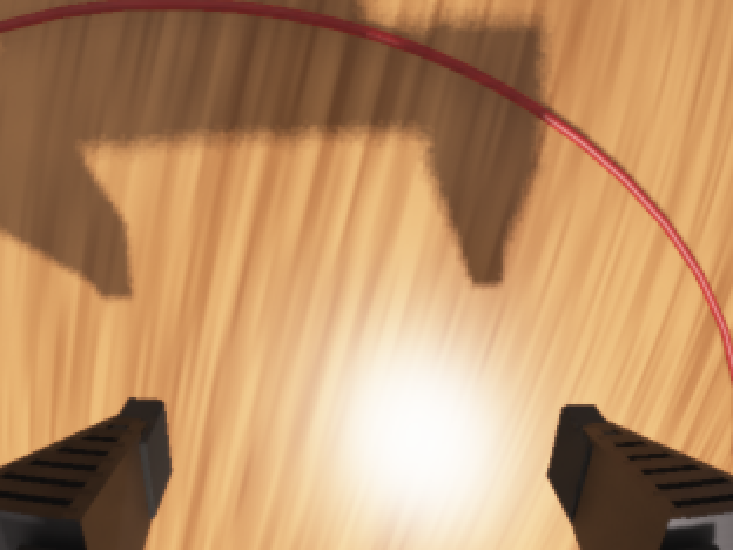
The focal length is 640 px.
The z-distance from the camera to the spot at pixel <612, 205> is 0.169 m.
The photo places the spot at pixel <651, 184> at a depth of 0.169 m.
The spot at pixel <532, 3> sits 0.151 m from the camera.
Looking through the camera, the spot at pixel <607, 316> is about 0.179 m away.
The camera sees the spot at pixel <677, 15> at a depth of 0.155 m.
